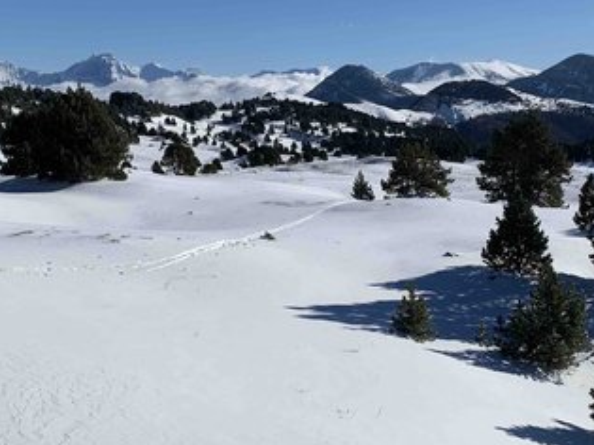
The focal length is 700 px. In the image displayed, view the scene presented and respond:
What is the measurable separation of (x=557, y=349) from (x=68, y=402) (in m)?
13.7

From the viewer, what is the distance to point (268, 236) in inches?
1355

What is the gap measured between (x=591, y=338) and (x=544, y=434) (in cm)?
1024

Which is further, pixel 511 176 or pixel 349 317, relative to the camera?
pixel 511 176

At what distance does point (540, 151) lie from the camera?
178 ft

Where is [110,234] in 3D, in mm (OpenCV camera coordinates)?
(-8161, 529, 30717)

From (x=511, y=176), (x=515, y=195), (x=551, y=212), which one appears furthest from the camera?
(x=511, y=176)

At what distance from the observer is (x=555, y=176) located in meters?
54.8

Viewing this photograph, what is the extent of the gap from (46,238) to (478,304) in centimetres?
1739

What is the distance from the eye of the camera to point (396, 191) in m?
59.8

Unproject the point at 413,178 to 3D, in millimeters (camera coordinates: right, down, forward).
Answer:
(9750, -3707, 58639)

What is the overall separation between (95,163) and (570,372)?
40900 millimetres

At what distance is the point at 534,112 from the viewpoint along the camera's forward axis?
54180 mm

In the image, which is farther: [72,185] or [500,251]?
[72,185]

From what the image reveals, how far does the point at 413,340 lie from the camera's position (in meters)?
20.3

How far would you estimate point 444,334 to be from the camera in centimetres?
2221

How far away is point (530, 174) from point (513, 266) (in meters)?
28.3

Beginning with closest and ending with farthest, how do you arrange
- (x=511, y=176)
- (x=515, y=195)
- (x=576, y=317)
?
(x=576, y=317)
(x=515, y=195)
(x=511, y=176)

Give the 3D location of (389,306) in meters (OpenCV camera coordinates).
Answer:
(3.15, 2.85, 24.08)

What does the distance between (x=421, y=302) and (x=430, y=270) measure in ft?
29.8

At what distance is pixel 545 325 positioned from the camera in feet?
64.3

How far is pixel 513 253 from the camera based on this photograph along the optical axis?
1109 inches

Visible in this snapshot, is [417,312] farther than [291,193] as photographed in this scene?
No
